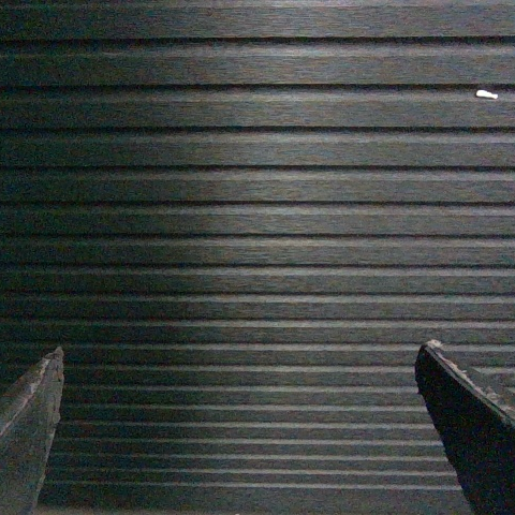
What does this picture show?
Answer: A dark slatted surface with a small white object on it, seen between two dark, worn gripper fingers.
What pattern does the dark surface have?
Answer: Parallel horizontal slats or ridges
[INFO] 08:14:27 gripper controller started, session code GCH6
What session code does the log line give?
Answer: The session code is GCH6.
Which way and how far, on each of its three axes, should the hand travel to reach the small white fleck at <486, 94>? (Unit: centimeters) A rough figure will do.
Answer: Right 15 cm, then up 3 cm, then forward 18 cm
